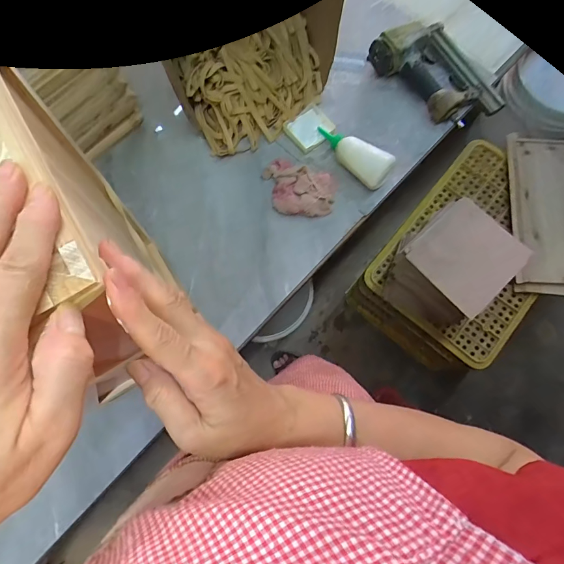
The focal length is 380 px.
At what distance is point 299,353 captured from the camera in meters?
1.257

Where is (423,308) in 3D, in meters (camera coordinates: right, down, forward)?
(0.346, 0.065, 0.931)

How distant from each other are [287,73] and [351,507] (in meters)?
0.685

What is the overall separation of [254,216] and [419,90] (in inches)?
14.89

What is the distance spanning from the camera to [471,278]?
73.5 cm

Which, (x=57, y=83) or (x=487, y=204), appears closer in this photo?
(x=57, y=83)

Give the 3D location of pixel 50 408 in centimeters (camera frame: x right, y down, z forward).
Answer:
(-10.2, 5.6, 16.7)

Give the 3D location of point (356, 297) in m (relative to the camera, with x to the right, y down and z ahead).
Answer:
(0.236, 0.048, 1.200)

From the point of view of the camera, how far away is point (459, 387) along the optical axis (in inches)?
46.43

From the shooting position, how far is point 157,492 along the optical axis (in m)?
0.290

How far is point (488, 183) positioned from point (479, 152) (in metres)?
0.094

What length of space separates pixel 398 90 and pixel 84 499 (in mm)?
877

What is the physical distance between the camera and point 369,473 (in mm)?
198

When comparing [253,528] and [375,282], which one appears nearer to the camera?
[253,528]

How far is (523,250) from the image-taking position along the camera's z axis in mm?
727

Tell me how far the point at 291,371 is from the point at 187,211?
13.32 inches

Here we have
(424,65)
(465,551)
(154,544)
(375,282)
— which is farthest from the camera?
(375,282)

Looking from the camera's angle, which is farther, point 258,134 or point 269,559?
point 258,134

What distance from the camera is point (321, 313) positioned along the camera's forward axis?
1280 millimetres

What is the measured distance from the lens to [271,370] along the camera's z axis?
4.052ft

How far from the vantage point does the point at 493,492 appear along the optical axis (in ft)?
0.644

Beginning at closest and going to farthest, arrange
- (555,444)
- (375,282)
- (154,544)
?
1. (154,544)
2. (375,282)
3. (555,444)

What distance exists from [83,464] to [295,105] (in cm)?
70.4
